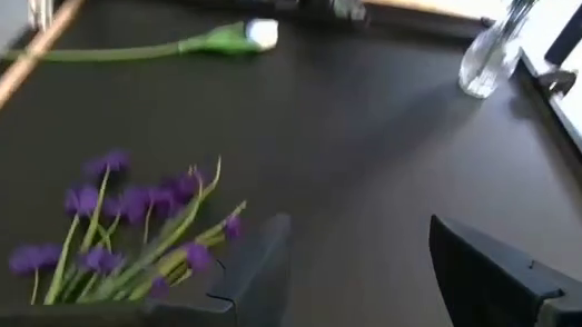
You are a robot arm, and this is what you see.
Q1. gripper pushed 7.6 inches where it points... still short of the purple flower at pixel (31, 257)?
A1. nope

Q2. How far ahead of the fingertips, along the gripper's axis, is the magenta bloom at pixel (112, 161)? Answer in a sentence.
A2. The approach depth from the fingertips to the magenta bloom at pixel (112, 161) is about 24.6 centimeters.

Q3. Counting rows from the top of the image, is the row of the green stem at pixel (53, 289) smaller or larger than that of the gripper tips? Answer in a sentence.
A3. The row number is larger for the green stem at pixel (53, 289).

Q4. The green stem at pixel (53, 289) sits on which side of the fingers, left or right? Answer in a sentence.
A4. To reach the green stem at pixel (53, 289), the hand has to go left.

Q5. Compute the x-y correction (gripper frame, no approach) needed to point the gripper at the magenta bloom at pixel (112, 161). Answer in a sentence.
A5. The in-plane displacement from the gripper axis to the magenta bloom at pixel (112, 161) amounts to 23.6 centimeters left and 6.6 centimeters down.

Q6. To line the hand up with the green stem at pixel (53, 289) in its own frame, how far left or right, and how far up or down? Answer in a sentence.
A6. The in-plane displacement from the gripper axis to the green stem at pixel (53, 289) amounts to 22.5 centimeters left and 12.6 centimeters down.

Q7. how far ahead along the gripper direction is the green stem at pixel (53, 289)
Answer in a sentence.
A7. To be level with the green stem at pixel (53, 289), the gripper must still advance 12.6 centimeters.

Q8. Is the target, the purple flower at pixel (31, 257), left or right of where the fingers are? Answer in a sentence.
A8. To center on the purple flower at pixel (31, 257), the arm must translate left.

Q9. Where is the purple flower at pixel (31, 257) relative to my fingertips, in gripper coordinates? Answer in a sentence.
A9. The fingertips will meet the purple flower at pixel (31, 257) after a gripper-frame move of 25.5 centimeters left, 11.3 centimeters down and 14.8 centimeters forward.

